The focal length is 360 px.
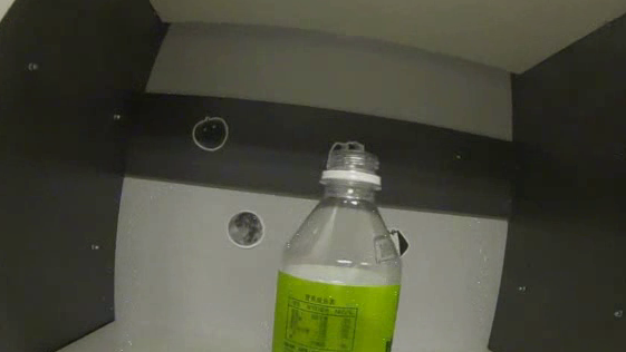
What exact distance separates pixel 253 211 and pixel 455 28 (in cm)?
31.5

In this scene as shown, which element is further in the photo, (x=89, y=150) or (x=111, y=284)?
(x=111, y=284)

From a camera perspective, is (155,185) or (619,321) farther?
(155,185)

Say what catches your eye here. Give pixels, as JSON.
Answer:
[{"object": "clear bottle", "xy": [335, 328]}]

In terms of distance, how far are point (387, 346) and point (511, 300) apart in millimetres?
299

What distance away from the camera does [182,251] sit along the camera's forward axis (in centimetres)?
36.2

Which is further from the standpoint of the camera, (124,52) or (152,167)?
(152,167)

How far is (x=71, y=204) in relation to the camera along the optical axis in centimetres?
26.4

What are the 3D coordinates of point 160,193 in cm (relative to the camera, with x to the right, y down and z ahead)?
(-16.6, 1.8, 36.6)

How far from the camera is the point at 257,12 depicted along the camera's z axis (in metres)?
0.37

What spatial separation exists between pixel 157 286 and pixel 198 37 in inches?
12.98

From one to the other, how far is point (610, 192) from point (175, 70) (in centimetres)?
46.5

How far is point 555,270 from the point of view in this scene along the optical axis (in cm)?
28.4

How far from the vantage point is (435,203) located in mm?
387

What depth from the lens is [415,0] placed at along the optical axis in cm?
31.4

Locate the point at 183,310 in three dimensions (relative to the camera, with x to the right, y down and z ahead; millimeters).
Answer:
(-147, 163, 356)

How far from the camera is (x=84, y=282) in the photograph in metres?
0.28

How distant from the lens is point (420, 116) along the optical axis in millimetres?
399
